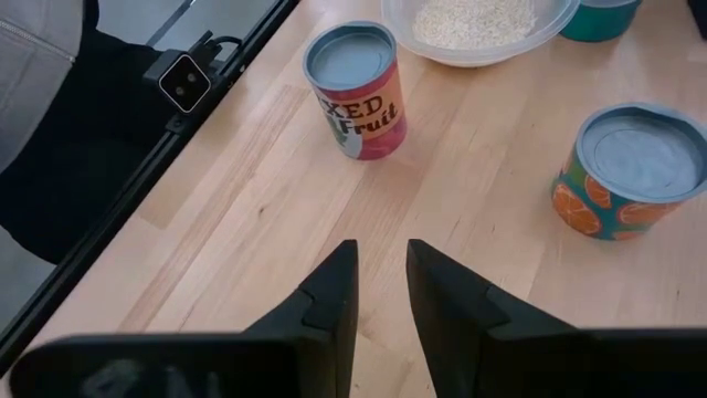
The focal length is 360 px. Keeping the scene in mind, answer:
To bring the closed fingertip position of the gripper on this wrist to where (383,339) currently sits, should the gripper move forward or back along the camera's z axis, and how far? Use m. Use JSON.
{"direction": "forward", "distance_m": 0.123}

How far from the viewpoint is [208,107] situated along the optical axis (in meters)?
0.37

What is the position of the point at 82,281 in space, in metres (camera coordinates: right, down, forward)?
(-0.238, 0.074, 0.311)

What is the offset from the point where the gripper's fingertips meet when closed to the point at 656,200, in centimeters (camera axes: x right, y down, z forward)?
(14.3, -1.7, 7.0)

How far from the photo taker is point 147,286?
0.29 metres

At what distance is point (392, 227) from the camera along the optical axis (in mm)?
267

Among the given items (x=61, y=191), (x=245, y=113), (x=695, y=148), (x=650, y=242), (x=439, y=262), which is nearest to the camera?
(x=439, y=262)

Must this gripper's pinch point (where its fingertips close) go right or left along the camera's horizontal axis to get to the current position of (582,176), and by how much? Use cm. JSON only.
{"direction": "right", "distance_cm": 11.8}

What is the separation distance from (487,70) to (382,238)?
17.8cm

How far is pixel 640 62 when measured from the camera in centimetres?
28.1

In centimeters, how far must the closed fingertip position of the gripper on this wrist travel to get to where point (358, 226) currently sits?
16.5

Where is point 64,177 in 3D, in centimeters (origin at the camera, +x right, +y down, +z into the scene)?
(-40.4, -2.8, 49.7)

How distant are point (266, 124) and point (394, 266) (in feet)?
0.62

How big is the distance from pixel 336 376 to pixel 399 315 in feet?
0.62

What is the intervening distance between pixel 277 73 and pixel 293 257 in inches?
8.05

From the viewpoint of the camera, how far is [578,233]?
23.4 cm

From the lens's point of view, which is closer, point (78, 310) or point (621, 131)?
point (621, 131)

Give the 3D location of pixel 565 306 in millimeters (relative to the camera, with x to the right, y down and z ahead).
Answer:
(130, 67, 217)

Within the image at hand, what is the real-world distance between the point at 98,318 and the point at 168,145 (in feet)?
0.55

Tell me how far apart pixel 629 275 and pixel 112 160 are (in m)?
0.60

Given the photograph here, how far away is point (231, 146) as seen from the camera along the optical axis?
0.34m

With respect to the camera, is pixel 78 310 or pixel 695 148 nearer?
pixel 695 148

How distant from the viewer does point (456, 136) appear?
289mm

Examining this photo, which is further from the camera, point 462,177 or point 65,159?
point 65,159

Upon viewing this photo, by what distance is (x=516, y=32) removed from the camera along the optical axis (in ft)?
1.02

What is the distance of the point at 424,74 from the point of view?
0.33 meters

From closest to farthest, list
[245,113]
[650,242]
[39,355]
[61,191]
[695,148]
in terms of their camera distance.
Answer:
[39,355] < [695,148] < [650,242] < [245,113] < [61,191]
